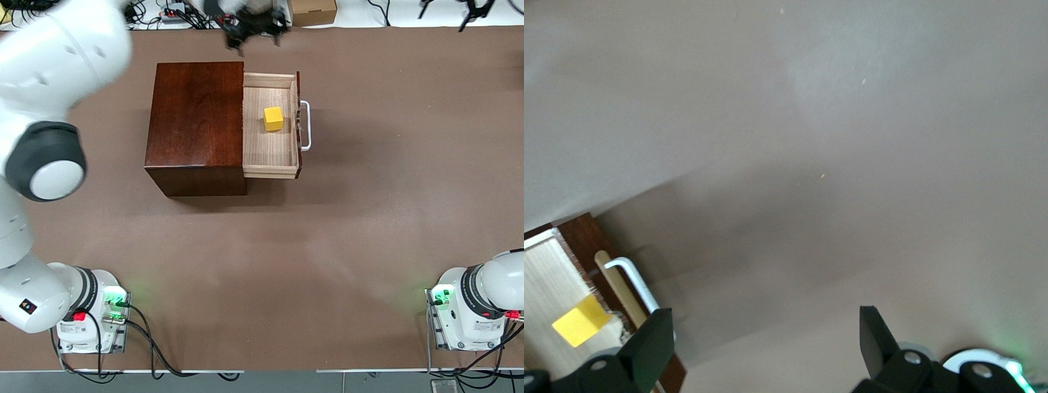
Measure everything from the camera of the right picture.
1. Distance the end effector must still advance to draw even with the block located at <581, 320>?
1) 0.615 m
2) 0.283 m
2)
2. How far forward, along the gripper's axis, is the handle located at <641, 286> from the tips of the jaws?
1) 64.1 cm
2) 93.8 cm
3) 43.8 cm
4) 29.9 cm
4)
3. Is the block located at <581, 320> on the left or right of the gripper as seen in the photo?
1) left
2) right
1)
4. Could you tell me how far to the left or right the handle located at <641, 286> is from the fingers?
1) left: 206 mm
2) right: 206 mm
1)
